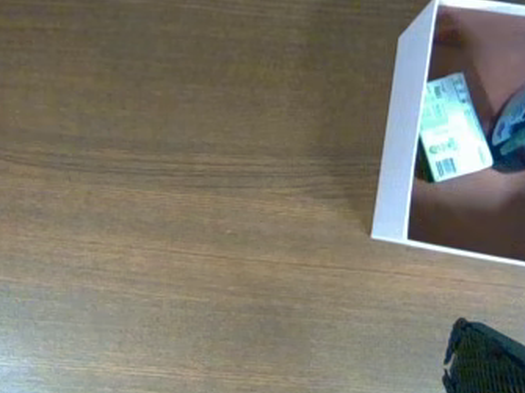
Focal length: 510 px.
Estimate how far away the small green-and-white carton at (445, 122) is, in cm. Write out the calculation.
Physical size ≈ 8.5 cm
Opposite edges: (432, 80), (463, 174)
Size in the image = sqrt((463 - 432)^2 + (174 - 80)^2) = 99 px
Distance = focal length * physical size / size in the image = 510 * 8.5 / 99 = 43.8 cm
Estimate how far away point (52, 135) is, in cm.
48.5
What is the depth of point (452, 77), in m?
0.438
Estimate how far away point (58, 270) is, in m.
0.471
